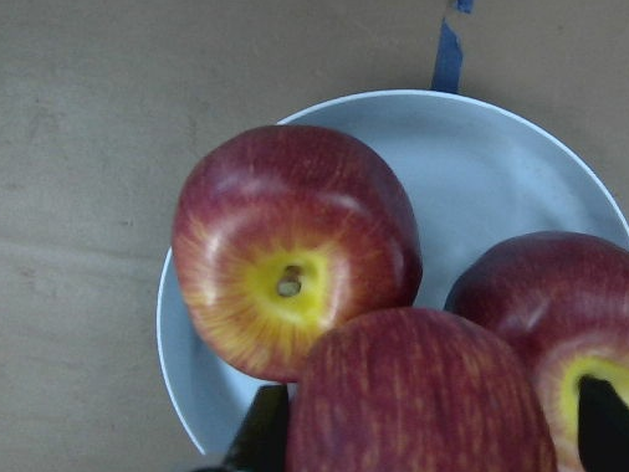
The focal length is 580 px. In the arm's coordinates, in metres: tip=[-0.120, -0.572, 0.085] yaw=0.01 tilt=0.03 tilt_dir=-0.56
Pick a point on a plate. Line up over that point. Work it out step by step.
Plate: at (487, 178)
Spot straight below the gripper: (414, 314)
Gap right in the picture ≈ 0.029 m
Gap up in the picture ≈ 0.056 m
Picture right, in the arm's axes = (cos(yaw), sin(yaw)) = (cos(0.01), sin(0.01)) = (1.000, 0.010)
Picture up, in the arm's axes = (-sin(yaw), cos(yaw)) = (-0.010, 1.000)
Move = gap right * picture right + gap up * picture up = 0.029 * (1.000, 0.010) + 0.056 * (-0.010, 1.000) = (0.028, 0.056) m
New position = tip + move = (-0.120, -0.572) + (0.028, 0.056) = (-0.092, -0.516) m
Distance to move = sqrt(0.028^2 + 0.056^2) = 0.063 m
Already lined up (within 0.02 m)? 0.063 >= 0.02, so no
